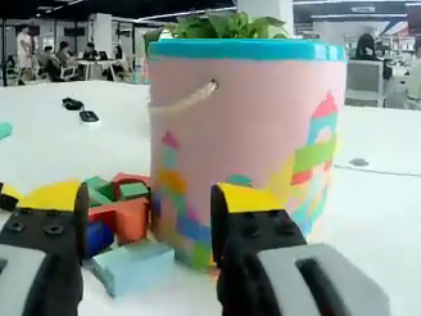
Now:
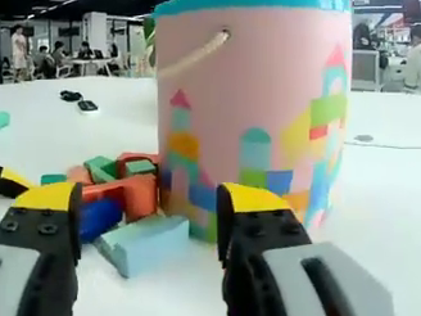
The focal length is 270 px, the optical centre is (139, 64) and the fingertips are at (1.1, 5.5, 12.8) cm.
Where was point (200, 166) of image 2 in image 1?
[187, 202]
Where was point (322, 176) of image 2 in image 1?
[305, 216]
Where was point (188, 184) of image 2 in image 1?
[176, 215]
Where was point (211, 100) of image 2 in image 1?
[199, 144]
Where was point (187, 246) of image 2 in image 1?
[173, 272]
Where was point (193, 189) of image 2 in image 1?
[180, 220]
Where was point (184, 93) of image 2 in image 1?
[174, 135]
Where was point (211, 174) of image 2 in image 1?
[197, 210]
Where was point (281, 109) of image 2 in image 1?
[266, 155]
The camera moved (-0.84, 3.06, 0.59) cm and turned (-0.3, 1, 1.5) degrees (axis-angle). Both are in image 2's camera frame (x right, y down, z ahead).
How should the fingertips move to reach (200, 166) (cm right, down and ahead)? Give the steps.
Match in image 1: (187, 202)
Lens distortion: too large to triangulate
Depth by eye ≈ 18.7 cm
Right of the camera ≈ 4.6 cm
Down from the camera ≈ 7.5 cm
Offset = (right, down, depth) - fingertips = (4.6, 7.5, 18.7) - (1.1, 5.5, 12.8) = (3.5, 2.0, 5.9) cm
Would the fingertips close on that exact spot? no
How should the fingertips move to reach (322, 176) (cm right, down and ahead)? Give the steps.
Match in image 1: (305, 216)
Lens distortion: too large to triangulate
Depth by eye ≈ 15.8 cm
Right of the camera ≈ 14.0 cm
Down from the camera ≈ 8.5 cm
Offset = (right, down, depth) - fingertips = (14.0, 8.5, 15.8) - (1.1, 5.5, 12.8) = (12.9, 3.0, 3.0) cm
Would the fingertips close on that exact spot? no
